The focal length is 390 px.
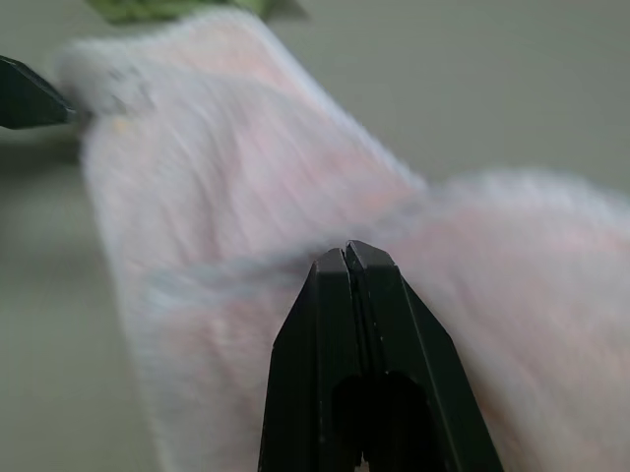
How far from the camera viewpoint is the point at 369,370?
0.204 ft

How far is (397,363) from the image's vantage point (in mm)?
59

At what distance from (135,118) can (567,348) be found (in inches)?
6.62

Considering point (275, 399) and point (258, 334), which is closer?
point (275, 399)

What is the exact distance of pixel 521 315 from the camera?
7.8 cm

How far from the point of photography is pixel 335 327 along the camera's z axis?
0.214ft

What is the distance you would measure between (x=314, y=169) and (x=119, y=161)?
77mm

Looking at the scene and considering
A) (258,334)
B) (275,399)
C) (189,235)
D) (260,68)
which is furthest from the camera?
(260,68)

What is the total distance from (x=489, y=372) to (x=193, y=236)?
0.09 meters

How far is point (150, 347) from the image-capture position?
92 mm

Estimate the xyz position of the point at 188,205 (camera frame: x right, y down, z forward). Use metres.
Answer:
(-0.040, -0.010, 0.126)

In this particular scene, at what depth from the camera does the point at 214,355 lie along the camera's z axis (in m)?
0.09

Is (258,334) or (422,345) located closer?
(422,345)

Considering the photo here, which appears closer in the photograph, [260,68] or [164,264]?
[164,264]

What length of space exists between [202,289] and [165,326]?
1.3 centimetres

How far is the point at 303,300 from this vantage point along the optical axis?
0.08 m

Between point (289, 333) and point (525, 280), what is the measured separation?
0.05 meters

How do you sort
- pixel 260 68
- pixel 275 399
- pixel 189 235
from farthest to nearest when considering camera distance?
pixel 260 68 → pixel 189 235 → pixel 275 399

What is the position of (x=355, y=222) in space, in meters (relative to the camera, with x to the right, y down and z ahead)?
(0.013, -0.004, 0.115)

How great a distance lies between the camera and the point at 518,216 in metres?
0.09

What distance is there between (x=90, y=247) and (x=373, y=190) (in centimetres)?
10.0

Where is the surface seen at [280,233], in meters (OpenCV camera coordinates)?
(-0.009, 0.000, 0.115)

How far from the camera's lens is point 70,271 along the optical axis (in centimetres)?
13.1
